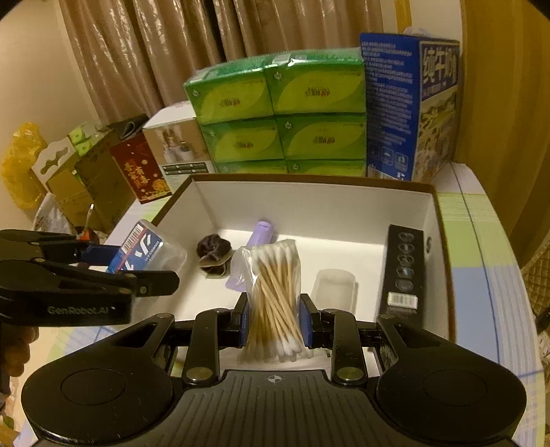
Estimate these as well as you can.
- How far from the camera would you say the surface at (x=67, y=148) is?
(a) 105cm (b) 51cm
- (a) 105cm
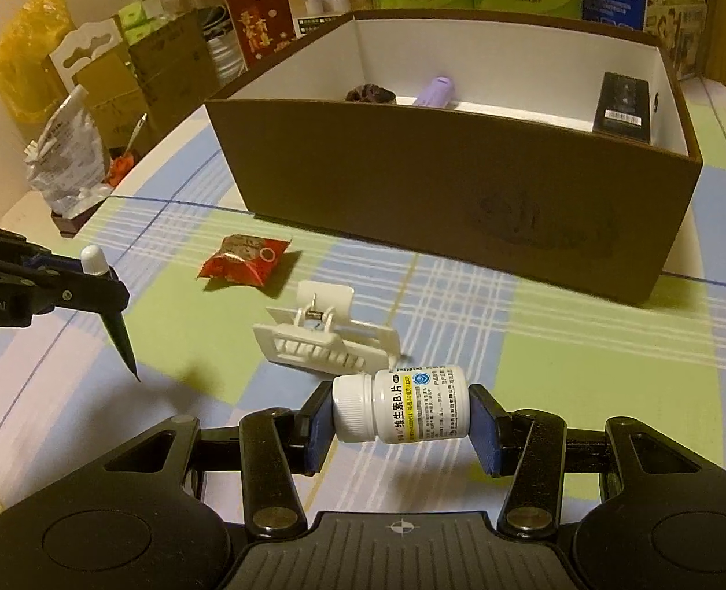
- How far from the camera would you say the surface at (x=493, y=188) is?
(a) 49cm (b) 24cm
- (b) 24cm
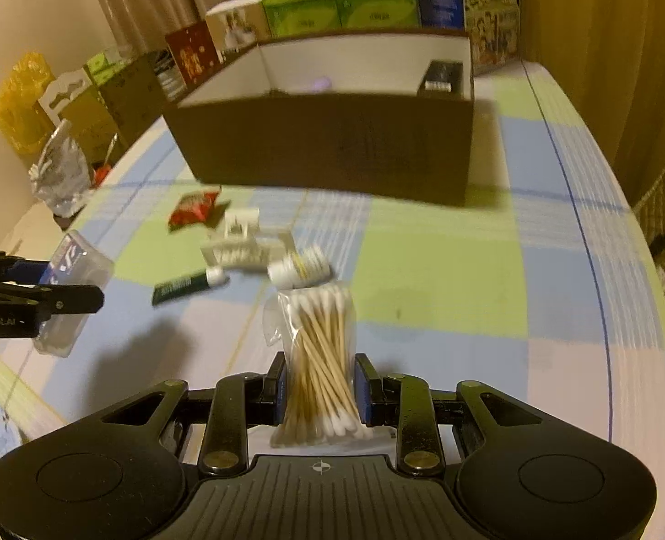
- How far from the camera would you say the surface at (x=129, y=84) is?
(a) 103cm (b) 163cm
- (a) 103cm
